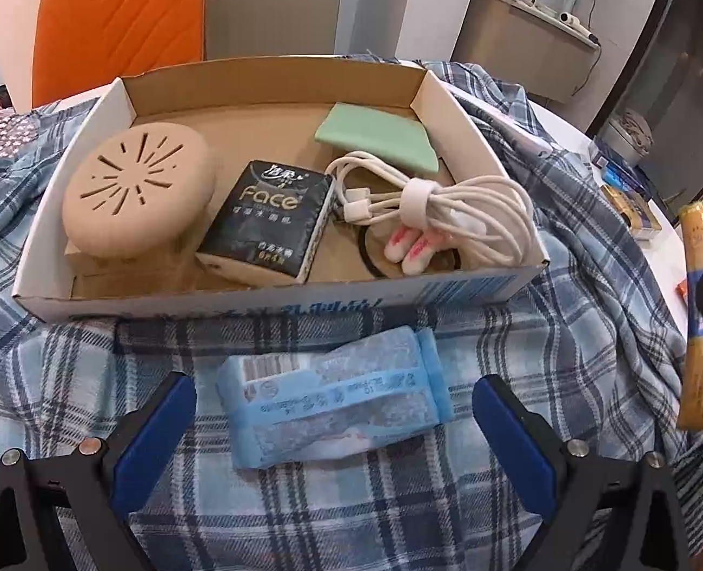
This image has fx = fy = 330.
Looking through the camera, point x=282, y=41 is about 76.0cm away.
Measured from the camera, the cardboard tray at x=278, y=306 is 11.9cm away.
From the cardboard tray at x=278, y=306 to point x=331, y=317 it is 2.3cm.
The range from the camera to point x=331, y=317 is 13.1cm.
distance from point x=514, y=319 to the blue tissue pack at x=333, y=405 is roughly 10.6cm
The photo places point x=101, y=202 at a depth of 11.1cm.
